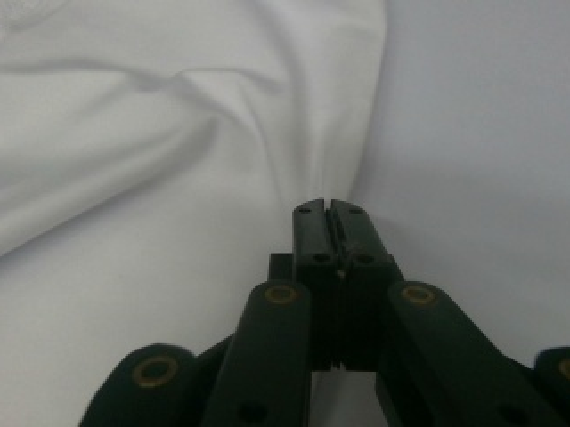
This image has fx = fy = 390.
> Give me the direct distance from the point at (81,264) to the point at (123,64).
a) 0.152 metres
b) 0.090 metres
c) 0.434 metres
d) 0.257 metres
b
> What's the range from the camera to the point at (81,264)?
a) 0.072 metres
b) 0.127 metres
b
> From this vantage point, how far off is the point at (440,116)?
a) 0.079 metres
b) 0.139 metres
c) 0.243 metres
b
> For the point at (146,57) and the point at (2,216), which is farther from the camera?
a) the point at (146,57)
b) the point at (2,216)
a
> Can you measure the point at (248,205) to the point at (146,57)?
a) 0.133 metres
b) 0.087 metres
b
